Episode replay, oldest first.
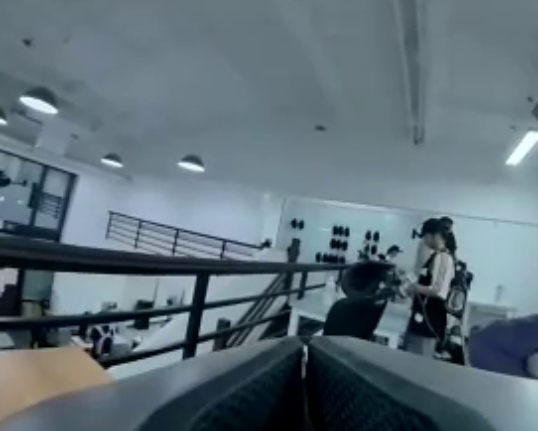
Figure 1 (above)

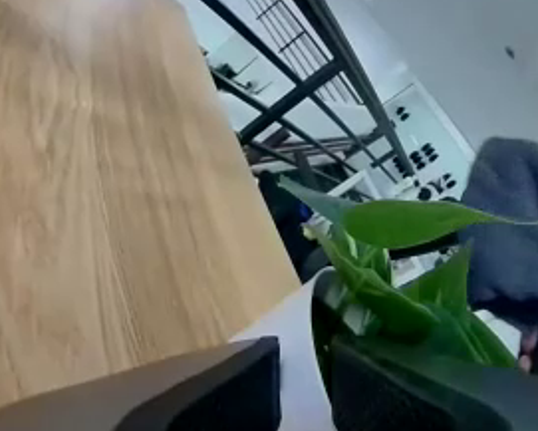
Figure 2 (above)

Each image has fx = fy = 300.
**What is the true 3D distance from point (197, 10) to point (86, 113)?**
7.7 m

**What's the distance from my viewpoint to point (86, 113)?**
0.2 m

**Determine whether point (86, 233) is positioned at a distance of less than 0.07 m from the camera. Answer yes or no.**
No

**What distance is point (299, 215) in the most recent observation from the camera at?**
1.2 m

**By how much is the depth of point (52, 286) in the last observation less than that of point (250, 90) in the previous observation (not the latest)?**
4.3 m

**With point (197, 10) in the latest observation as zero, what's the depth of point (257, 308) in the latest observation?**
-5.8 m

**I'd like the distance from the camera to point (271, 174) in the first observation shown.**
6.0 m

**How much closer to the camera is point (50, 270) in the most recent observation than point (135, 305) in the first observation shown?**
6.6 m

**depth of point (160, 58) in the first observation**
3.9 m

